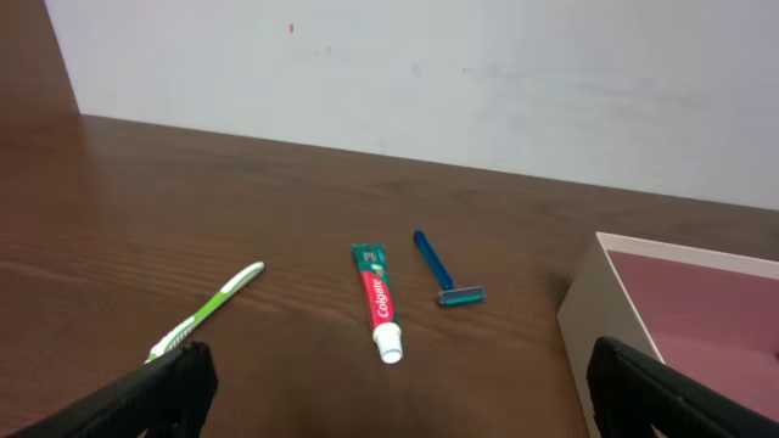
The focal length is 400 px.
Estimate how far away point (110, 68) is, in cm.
59.4
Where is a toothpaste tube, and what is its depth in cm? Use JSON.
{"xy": [366, 251], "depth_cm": 39.4}
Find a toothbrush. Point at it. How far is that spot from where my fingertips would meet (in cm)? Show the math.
Where the fingertips would meet: pixel (389, 360), depth ≈ 9.5 cm
Toothbrush: pixel (214, 304), depth ≈ 31.8 cm
Ahead = object depth − fingertip depth = 31.8 − 9.5 = 22.3 cm
Right of the fingertips ≈ -14.3 cm
Down from the fingertips ≈ 3.5 cm
Total distance = √(ahead² + right² + down²) = √(22.3² + (-14.3)² + 3.5²) = 26.7 cm
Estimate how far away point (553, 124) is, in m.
0.569
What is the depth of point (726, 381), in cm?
31.1
